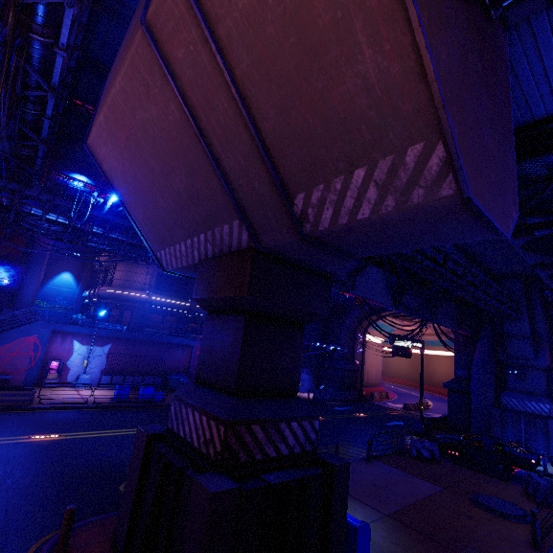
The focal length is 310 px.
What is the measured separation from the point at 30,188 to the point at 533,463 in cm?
3235

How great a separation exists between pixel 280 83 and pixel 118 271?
35022mm

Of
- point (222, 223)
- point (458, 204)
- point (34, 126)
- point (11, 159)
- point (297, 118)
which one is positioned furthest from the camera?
point (11, 159)

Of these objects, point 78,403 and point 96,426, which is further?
point 78,403

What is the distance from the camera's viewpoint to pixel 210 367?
26.5ft

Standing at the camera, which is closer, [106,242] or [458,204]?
[458,204]

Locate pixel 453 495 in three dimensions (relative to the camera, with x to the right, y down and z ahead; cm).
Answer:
(768, 947, 1366)

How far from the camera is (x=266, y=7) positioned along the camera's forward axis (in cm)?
413

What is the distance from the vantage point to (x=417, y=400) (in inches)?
1902

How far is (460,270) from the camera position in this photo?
15.7m

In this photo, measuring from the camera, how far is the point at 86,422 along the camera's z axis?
56.1 feet

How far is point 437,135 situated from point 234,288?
5131mm

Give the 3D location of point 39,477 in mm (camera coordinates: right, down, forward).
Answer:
(-8196, 6944, 10724)

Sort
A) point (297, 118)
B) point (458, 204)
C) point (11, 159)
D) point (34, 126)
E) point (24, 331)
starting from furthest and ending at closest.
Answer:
point (24, 331)
point (11, 159)
point (34, 126)
point (297, 118)
point (458, 204)

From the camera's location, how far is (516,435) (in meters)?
22.8

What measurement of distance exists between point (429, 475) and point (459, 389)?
15097 mm

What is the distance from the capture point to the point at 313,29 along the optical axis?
12.8 feet

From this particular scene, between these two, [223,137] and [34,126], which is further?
[34,126]

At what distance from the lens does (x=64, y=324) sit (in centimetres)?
2417

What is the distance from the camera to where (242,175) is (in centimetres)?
616

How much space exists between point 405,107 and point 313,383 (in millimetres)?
39439

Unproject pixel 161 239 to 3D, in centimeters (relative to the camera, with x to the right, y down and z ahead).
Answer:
(-383, -125, 1012)

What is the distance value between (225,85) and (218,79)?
20 centimetres
